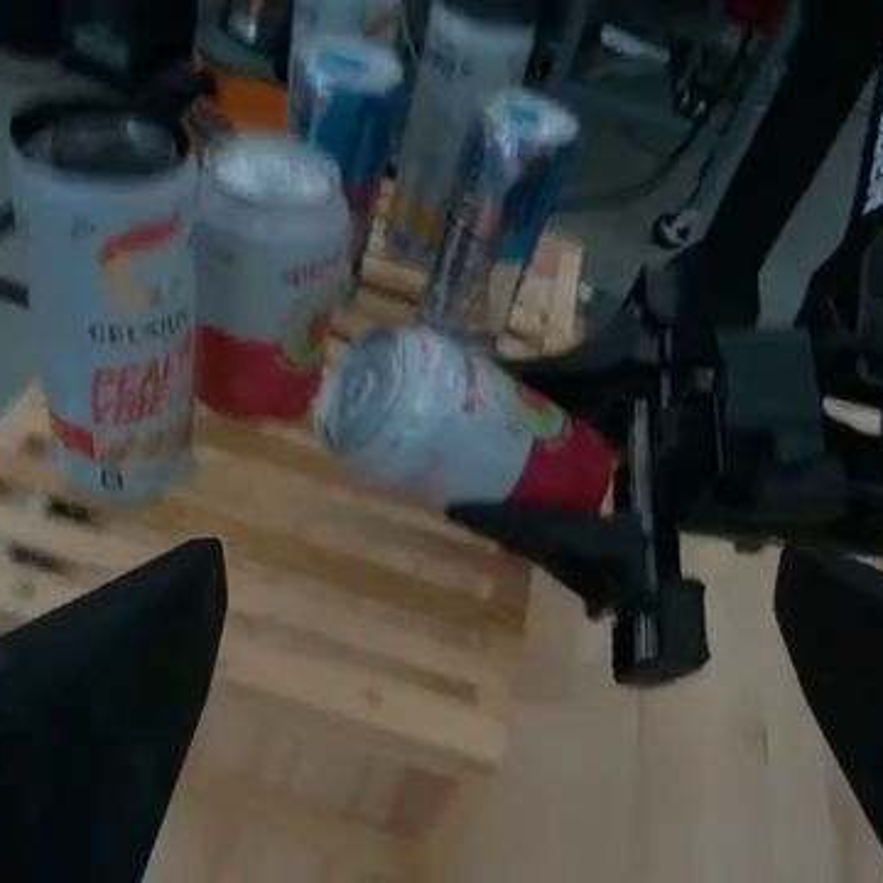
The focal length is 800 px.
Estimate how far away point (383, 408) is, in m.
0.28
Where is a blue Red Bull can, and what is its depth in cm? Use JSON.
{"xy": [349, 77], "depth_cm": 38.1}
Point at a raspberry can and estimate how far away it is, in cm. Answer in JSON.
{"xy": [273, 266], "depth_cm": 33.3}
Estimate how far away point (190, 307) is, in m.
0.30
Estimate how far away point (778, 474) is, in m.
0.28
